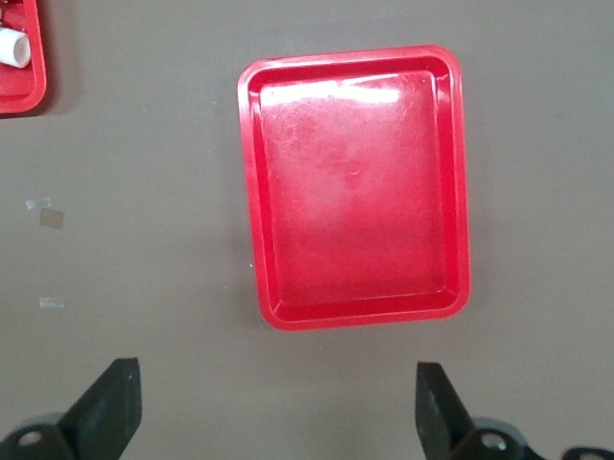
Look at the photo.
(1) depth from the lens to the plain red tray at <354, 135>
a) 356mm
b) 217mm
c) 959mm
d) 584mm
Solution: d
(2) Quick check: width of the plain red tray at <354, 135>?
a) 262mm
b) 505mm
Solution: a
